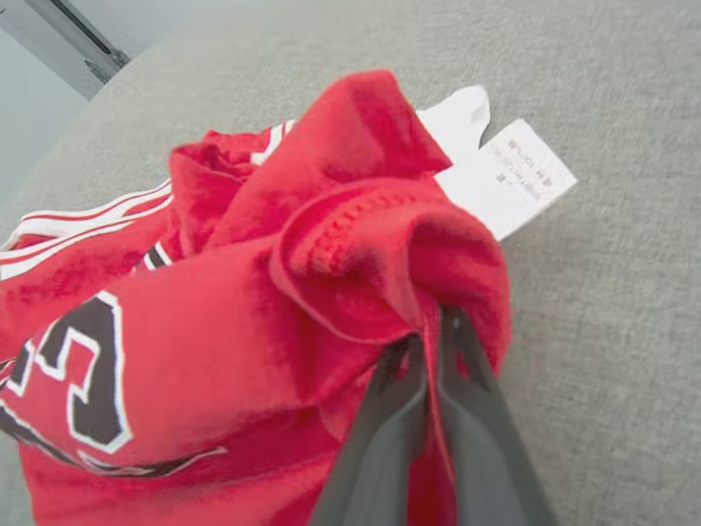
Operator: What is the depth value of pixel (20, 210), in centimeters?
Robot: 47.5 centimeters
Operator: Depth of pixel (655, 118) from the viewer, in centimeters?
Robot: 17.5 centimeters
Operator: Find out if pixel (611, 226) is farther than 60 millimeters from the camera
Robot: yep
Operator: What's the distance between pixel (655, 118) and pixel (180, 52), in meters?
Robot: 0.449 meters
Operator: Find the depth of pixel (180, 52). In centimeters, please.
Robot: 48.9 centimeters
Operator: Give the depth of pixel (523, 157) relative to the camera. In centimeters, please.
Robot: 13.5 centimeters
